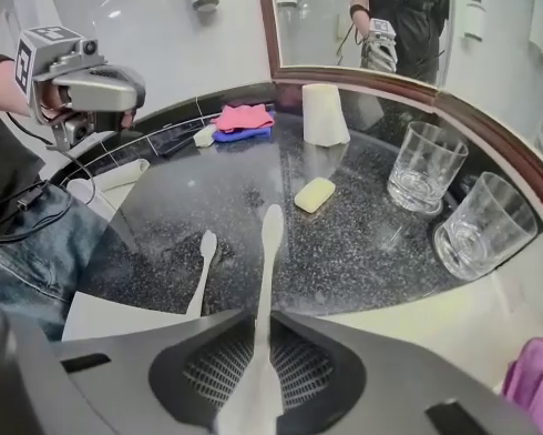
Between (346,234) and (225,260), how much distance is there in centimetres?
13.9

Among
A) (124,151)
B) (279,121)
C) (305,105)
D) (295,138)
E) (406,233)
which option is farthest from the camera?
(124,151)

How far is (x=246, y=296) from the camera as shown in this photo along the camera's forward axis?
0.490 feet

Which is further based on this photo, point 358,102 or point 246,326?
point 358,102

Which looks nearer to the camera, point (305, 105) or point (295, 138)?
point (305, 105)

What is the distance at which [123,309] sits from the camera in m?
0.14

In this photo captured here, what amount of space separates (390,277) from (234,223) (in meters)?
0.19

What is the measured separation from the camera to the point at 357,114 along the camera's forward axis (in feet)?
1.00

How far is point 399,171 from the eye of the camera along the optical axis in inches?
7.43

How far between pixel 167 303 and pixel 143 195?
24.2 cm

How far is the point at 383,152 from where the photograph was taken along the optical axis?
0.28 metres

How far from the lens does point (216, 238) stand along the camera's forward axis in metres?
0.20

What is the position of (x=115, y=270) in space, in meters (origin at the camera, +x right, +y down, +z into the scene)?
(-0.225, 0.075, 0.179)

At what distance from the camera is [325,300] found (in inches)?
5.49

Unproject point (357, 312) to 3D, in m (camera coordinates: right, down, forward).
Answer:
(0.078, 0.084, 0.128)

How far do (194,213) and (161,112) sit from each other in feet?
1.51

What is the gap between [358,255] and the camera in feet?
0.53
